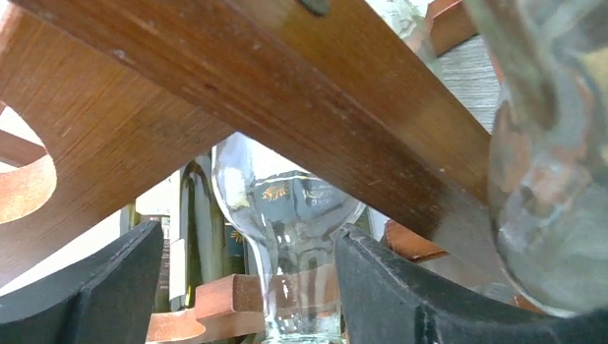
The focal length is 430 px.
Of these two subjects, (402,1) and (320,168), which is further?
(402,1)

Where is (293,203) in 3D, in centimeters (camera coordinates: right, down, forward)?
(-0.4, 1.0, 13.2)

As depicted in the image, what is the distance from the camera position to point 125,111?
0.06m

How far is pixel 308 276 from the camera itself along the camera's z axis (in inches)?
5.41

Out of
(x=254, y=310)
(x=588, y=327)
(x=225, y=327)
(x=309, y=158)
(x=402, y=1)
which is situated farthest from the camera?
(x=402, y=1)

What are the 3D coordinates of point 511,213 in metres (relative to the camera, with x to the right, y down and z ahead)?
(0.035, 0.007, 0.076)

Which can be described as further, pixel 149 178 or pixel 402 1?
pixel 402 1

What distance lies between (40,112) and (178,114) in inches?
0.83

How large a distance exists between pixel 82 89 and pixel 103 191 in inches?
1.28

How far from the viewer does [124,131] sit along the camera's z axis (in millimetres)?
67

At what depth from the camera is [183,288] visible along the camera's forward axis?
1.059ft

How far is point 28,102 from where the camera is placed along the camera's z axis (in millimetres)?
59

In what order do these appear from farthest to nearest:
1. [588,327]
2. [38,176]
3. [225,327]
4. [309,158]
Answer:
[225,327] → [38,176] → [309,158] → [588,327]

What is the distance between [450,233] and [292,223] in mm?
54

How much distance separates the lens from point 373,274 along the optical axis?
105 mm

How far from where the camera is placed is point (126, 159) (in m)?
0.07

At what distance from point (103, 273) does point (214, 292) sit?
3.44 inches

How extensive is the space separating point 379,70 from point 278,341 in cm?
10.1

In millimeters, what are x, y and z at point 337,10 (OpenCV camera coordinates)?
(5, -23, 63)

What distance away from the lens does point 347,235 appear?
135 millimetres

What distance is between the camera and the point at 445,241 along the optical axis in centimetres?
9.5

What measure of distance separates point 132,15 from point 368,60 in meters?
0.04

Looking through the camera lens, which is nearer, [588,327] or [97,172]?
[588,327]
